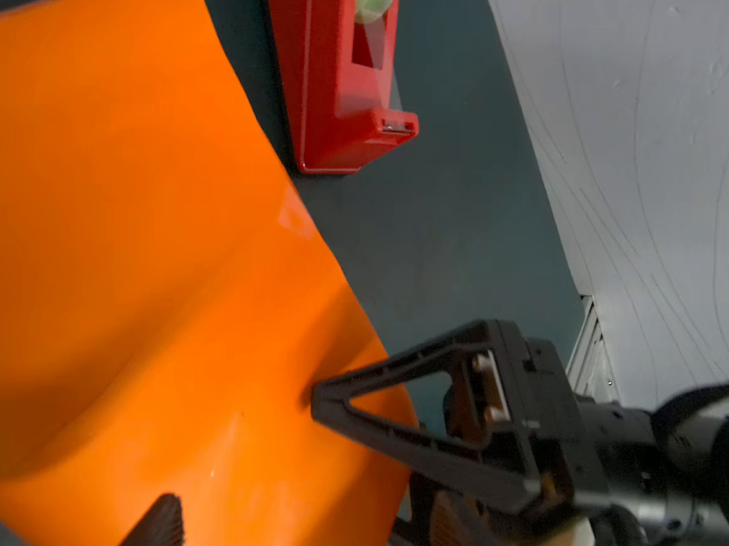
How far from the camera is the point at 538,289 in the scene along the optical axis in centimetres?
57.0

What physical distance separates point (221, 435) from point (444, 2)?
472 millimetres

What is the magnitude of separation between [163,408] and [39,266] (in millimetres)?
51

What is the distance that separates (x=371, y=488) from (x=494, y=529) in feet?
0.162

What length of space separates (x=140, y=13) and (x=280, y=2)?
0.510ft

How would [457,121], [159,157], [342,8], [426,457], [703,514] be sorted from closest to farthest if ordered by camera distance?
[159,157] → [426,457] → [703,514] → [342,8] → [457,121]

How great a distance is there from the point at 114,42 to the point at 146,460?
0.386 ft

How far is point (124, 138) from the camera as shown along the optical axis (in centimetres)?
12.4

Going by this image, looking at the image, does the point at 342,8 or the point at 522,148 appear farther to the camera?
the point at 522,148

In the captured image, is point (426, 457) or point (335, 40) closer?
point (426, 457)

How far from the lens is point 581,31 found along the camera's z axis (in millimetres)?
567

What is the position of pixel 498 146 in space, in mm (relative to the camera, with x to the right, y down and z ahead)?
(153, -139, 527)

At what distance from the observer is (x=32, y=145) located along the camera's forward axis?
10.5cm

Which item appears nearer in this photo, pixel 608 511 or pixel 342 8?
pixel 608 511

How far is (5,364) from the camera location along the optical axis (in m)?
0.095

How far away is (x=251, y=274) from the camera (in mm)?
149

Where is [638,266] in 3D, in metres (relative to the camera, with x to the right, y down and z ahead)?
(0.407, -0.008, 0.697)

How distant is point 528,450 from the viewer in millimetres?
155

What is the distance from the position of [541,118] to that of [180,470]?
0.651 m

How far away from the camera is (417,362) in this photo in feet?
0.564

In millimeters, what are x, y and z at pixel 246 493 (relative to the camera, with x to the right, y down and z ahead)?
(-42, 73, 140)

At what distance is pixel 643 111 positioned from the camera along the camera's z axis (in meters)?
0.585

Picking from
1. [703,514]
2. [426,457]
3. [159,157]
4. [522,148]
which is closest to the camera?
[159,157]
